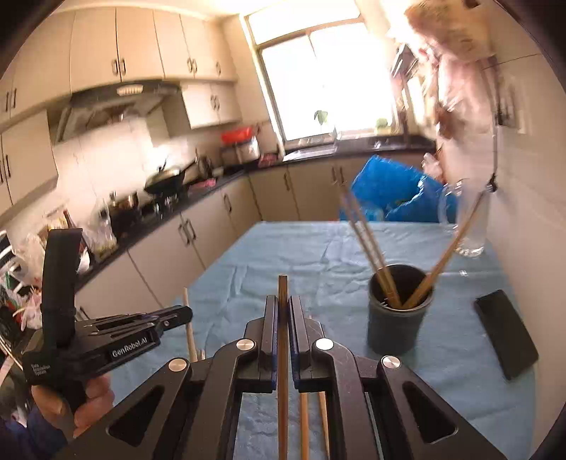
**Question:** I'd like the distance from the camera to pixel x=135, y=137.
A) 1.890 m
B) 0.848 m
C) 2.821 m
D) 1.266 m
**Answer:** D

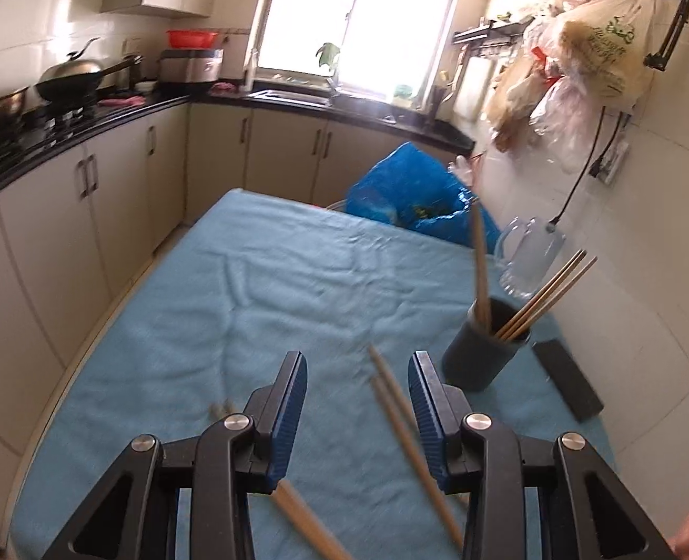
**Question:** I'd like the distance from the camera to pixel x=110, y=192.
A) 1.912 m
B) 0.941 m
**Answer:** B

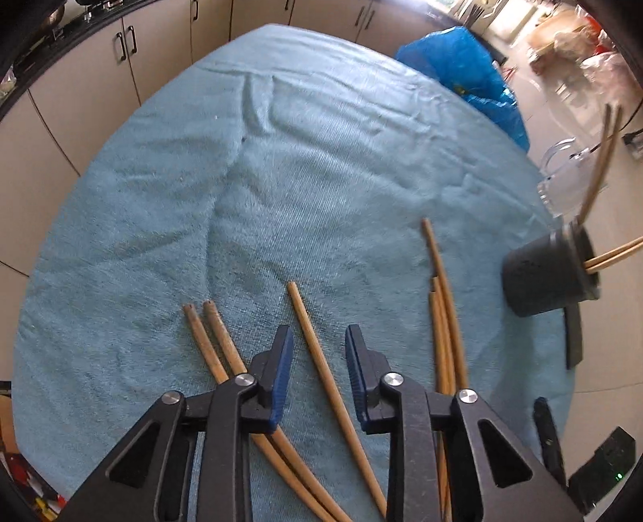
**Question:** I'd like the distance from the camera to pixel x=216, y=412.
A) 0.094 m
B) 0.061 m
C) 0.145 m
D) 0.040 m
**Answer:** B

